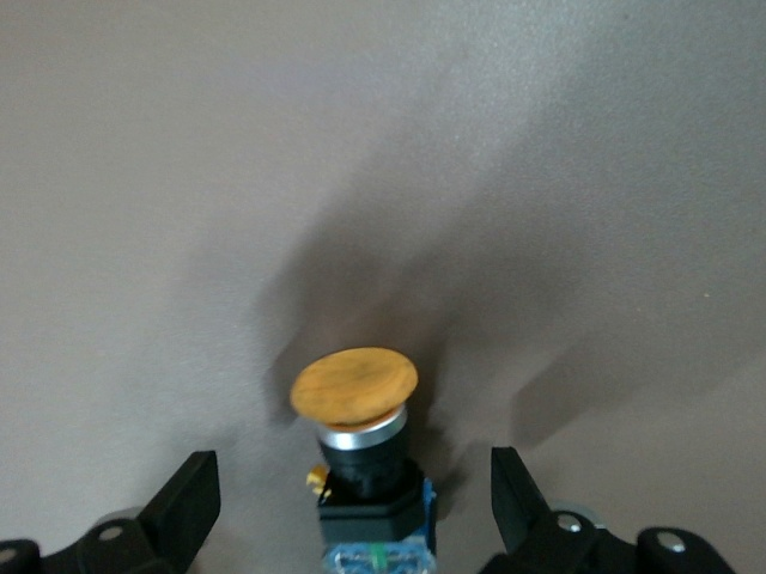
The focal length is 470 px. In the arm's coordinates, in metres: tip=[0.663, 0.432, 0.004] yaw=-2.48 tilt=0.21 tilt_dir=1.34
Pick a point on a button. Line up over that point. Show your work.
Button: at (360, 419)
Going straight down, the gripper lands at: (355, 457)
Gap right in the image ≈ 0.008 m
Gap up in the image ≈ 0.030 m
Image right, in the arm's axes = (cos(yaw), sin(yaw)) = (cos(-2.48), sin(-2.48)) = (-0.789, -0.614)
Image up, in the arm's axes = (-sin(yaw), cos(yaw)) = (0.614, -0.789)
Move = gap right × image right + gap up × image up = 0.008 × (-0.789, -0.614) + 0.030 × (0.614, -0.789) = (0.012, -0.029) m
Goal = tip + move = (0.663, 0.432) + (0.012, -0.029) = (0.675, 0.403) m
Length of the move = √(0.012² + (-0.029)²) = 0.031 m
Lined up already (within 0.02 m)? 0.031 ≥ 0.02, so no
